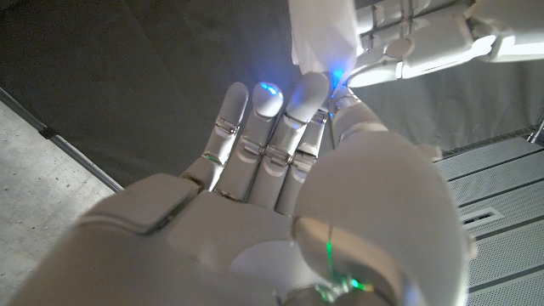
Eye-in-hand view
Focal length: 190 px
The surface at (186,223) or the surface at (204,44), farther from camera?
(A) the surface at (204,44) (B) the surface at (186,223)
Answer: (A) the surface at (204,44)
Give the depth of the surface at (195,223) relative to the camera.
(A) 11cm (B) 6cm
Answer: (B) 6cm
From where this photo was taken, how far away is the surface at (478,173)?
(A) 279cm (B) 579cm (C) 65cm (D) 134cm
Answer: (D) 134cm
Depth to the surface at (336,40), please.
(A) 48cm (B) 12cm (C) 19cm (D) 30cm
Answer: (B) 12cm
Estimate depth: the surface at (388,166).
(A) 4cm (B) 10cm (C) 6cm
Answer: (C) 6cm
i need the depth for the surface at (102,133)
(A) 6cm (B) 25cm (C) 53cm (D) 12cm
Answer: (C) 53cm
How far apart, point to point, are the surface at (195,223) and the surface at (388,166)?
(A) 7cm (B) 11cm
Answer: (A) 7cm
